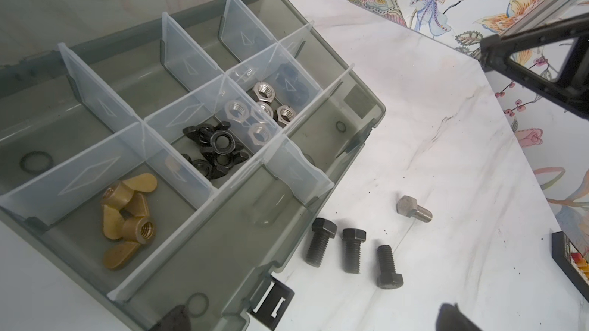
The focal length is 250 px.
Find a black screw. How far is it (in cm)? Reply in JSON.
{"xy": [324, 229], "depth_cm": 23.7}
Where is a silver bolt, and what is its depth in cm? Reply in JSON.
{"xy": [409, 208], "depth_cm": 31.3}
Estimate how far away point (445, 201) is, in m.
0.39
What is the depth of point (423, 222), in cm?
33.7
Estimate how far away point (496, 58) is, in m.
0.19
